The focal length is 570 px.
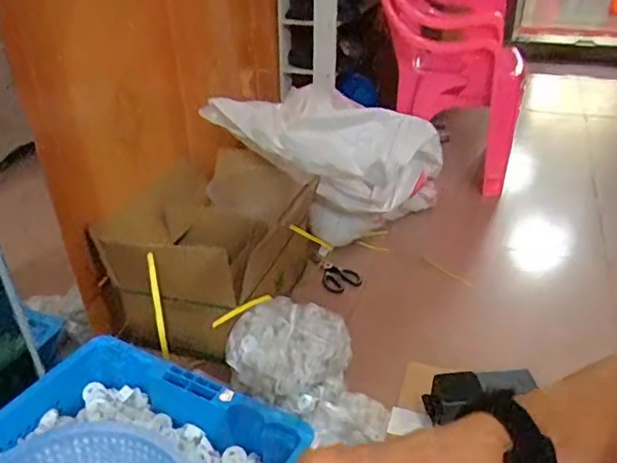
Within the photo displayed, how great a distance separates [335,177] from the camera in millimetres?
1267

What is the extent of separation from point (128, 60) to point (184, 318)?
0.548m

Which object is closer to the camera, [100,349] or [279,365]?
[100,349]

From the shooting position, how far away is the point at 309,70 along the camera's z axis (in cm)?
169.3

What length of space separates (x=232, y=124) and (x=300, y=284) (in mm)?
416

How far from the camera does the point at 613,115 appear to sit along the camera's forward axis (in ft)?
7.497

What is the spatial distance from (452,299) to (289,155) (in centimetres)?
61.9

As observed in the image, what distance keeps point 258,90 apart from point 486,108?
0.703 m

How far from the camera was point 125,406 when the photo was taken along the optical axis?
830mm

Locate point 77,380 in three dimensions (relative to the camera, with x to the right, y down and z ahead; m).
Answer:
(-0.342, 0.221, 0.838)

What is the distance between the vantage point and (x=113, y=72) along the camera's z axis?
3.982 feet

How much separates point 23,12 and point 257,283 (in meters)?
0.720

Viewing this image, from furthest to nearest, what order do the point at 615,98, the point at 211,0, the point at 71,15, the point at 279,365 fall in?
the point at 615,98 > the point at 211,0 > the point at 71,15 > the point at 279,365

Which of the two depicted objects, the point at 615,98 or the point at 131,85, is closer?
the point at 131,85

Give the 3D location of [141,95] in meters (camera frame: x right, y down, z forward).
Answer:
(-0.355, -0.290, 1.207)

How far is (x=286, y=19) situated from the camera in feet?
5.204

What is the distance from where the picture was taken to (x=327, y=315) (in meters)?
1.089

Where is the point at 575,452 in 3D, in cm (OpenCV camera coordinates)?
(16.5, 13.6, 34.9)

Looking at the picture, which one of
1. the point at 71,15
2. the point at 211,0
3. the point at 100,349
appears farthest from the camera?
the point at 211,0

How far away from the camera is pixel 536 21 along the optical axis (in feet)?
7.344

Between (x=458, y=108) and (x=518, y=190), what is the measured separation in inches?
36.24

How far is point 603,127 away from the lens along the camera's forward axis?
225.8 cm

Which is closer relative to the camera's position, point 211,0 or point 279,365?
point 279,365
